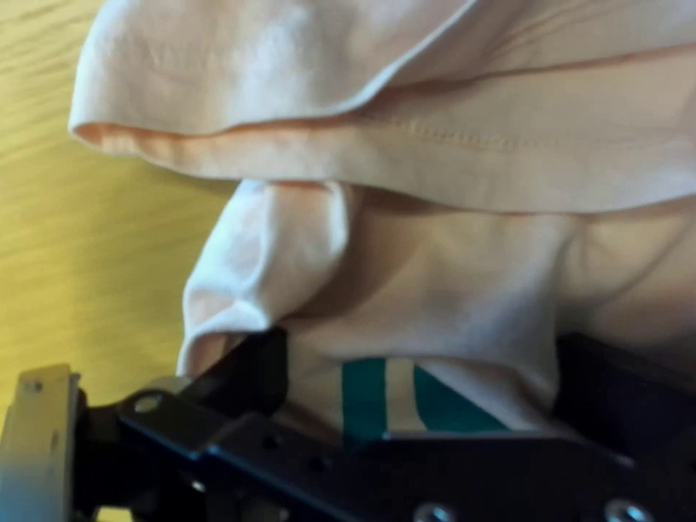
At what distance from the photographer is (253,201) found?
135mm

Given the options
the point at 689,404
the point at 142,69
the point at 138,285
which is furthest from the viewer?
the point at 138,285

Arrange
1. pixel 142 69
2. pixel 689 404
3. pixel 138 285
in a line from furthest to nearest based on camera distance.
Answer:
pixel 138 285 → pixel 142 69 → pixel 689 404

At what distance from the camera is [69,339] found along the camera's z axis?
148mm

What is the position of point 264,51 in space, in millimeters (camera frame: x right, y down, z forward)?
(-20, -49, 125)

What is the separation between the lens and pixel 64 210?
14.3cm

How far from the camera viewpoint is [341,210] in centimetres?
13.2

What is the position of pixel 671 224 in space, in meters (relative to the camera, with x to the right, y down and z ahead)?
(0.077, -0.009, 0.134)

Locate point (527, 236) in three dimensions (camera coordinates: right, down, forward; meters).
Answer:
(0.044, -0.006, 0.134)

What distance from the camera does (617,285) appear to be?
13.5 cm

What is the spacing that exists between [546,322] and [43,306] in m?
0.137

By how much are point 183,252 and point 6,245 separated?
52mm

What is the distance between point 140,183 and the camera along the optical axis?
142mm

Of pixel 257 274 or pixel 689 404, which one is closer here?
pixel 689 404

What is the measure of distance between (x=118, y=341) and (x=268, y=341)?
0.049 m

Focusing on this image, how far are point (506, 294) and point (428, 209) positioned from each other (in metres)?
0.029

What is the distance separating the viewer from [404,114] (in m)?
0.133

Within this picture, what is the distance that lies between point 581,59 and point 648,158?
0.092 feet

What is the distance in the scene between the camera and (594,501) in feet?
0.249

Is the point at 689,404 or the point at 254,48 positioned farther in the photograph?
the point at 254,48

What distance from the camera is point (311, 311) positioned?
144mm

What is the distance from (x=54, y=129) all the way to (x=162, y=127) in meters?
0.037
